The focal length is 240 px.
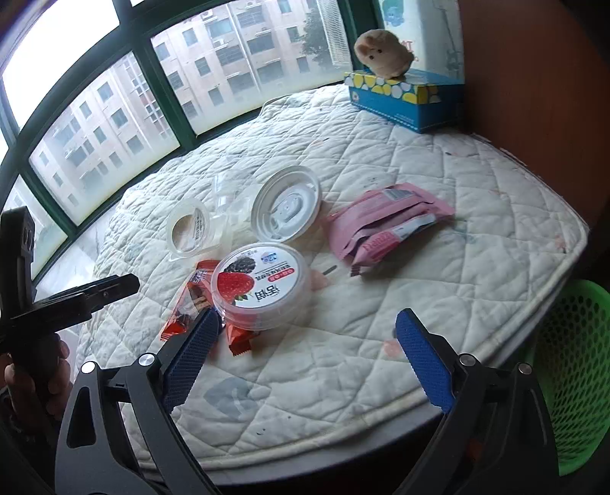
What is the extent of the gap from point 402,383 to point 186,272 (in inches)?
10.48

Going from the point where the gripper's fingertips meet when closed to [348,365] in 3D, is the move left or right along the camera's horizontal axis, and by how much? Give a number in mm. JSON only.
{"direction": "right", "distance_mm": 30}

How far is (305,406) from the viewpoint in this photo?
143 mm

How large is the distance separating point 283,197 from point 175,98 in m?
0.538

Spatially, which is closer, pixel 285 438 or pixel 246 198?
pixel 285 438

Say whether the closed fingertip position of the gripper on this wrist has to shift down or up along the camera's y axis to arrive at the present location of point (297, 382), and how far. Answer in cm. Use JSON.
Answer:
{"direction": "down", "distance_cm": 6.8}

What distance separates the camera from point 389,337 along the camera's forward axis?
163 millimetres

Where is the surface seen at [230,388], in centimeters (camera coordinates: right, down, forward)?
(-6.5, 12.1, 16.5)

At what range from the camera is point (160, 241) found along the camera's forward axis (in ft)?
1.096

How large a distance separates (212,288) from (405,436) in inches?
7.86

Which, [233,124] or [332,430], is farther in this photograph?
[233,124]

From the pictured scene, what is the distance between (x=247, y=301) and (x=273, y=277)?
1.26 inches

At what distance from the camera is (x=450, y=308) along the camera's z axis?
0.521 ft

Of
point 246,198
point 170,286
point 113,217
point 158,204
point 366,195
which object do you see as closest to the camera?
point 366,195

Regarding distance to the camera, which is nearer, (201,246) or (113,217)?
(201,246)

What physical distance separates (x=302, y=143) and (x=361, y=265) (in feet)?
0.972

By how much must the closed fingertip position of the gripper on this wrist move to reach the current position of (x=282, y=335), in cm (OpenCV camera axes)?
(-2.2, 4.0, 6.0)

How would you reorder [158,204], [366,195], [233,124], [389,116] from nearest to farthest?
[366,195] → [389,116] → [158,204] → [233,124]

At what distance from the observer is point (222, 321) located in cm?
20.4

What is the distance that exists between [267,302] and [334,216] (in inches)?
4.36

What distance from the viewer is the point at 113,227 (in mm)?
442

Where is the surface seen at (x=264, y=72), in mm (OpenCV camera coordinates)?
(-127, -519, 554)

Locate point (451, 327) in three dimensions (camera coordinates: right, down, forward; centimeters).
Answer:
(11.2, 6.3, 14.8)

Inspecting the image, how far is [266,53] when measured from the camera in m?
0.514

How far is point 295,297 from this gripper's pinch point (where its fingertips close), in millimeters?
58

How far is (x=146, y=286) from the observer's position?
27.4 centimetres

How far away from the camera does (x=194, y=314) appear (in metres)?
0.201
